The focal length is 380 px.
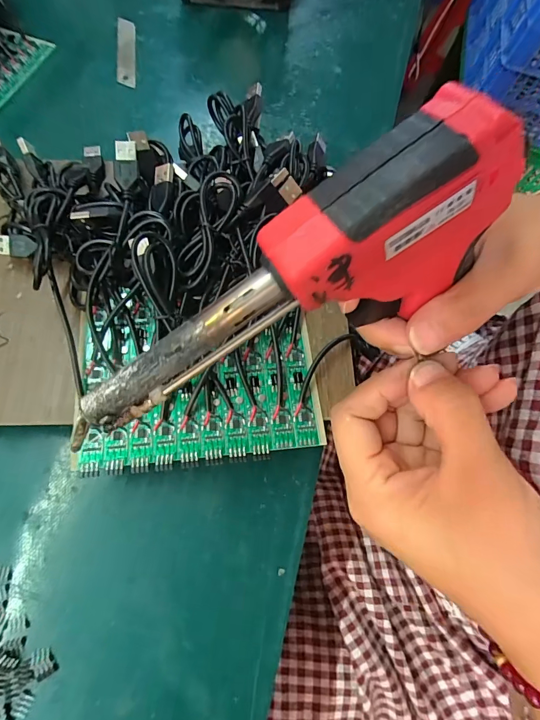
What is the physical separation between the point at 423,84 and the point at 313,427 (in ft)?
4.055

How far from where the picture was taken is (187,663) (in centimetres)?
20.9

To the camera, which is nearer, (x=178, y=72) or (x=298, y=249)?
(x=298, y=249)

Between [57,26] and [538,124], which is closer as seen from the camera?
[57,26]

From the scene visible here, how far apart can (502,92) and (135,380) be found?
96.4 cm

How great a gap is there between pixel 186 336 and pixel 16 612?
0.666ft

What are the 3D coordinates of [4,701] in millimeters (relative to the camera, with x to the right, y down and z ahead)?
(-137, 175, 198)

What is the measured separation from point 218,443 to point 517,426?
0.156 metres

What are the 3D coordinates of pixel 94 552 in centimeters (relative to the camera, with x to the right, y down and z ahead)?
(-10.3, 11.3, 22.5)

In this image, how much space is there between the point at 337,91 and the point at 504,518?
0.395 m

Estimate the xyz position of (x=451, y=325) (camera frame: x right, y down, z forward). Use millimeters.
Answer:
(78, -15, 168)

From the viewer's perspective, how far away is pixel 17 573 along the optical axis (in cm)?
21.9

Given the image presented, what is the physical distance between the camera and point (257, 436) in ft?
0.730

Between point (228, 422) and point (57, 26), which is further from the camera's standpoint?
point (57, 26)

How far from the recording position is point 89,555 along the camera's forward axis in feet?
0.737

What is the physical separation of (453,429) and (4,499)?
0.832ft

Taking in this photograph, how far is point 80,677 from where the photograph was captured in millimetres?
205

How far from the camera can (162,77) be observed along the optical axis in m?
0.360

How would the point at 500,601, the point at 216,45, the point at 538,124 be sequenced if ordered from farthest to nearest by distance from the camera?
the point at 538,124 → the point at 216,45 → the point at 500,601

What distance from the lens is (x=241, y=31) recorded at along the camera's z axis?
1.334ft

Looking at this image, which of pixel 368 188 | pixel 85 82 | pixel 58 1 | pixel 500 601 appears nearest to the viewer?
pixel 368 188

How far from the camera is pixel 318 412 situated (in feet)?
0.755

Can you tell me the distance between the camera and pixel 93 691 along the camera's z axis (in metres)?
0.203
